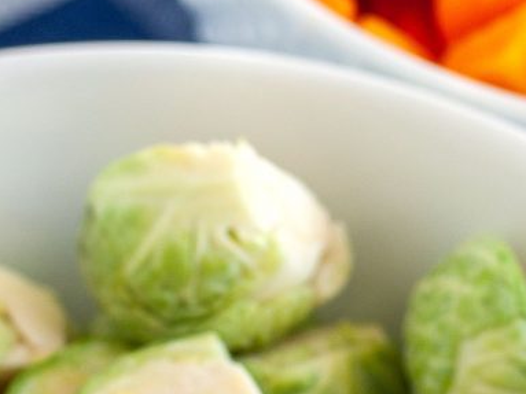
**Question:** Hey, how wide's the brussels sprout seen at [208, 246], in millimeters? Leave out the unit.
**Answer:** 26

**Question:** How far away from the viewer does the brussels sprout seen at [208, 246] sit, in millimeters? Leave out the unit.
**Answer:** 351

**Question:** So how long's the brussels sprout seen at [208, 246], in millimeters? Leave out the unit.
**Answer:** 36

